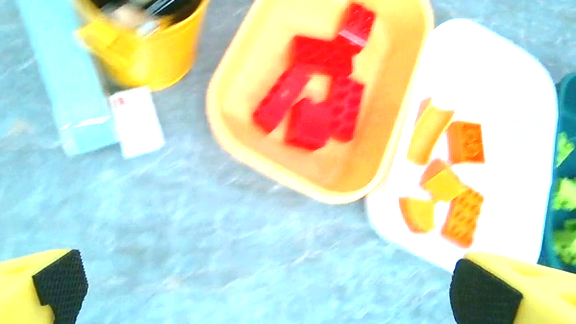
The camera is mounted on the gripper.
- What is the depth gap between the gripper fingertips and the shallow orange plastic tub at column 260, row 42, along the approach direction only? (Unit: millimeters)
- The forward offset of the shallow orange plastic tub at column 260, row 42 from the gripper's fingertips along the gripper's pointing direction is 318 mm.
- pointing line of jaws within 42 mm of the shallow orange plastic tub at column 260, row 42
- Yes
